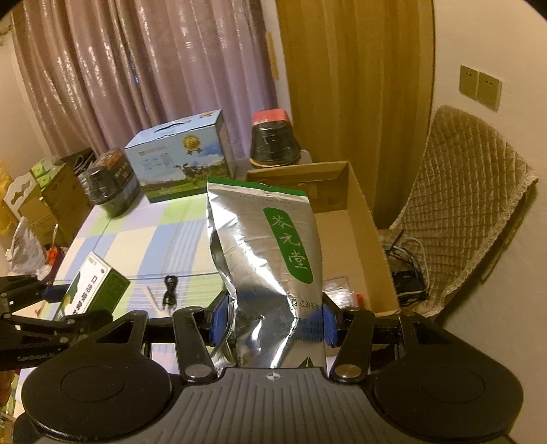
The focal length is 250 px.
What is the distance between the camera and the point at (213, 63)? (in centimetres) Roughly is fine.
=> About 114 centimetres.
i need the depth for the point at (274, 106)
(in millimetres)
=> Maybe 1335 millimetres.
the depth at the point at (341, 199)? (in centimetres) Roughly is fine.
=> 52 centimetres, roughly.
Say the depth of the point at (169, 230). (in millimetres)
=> About 600 millimetres.
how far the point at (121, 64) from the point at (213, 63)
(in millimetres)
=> That's roughly 552 millimetres.
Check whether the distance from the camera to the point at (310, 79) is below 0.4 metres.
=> No.
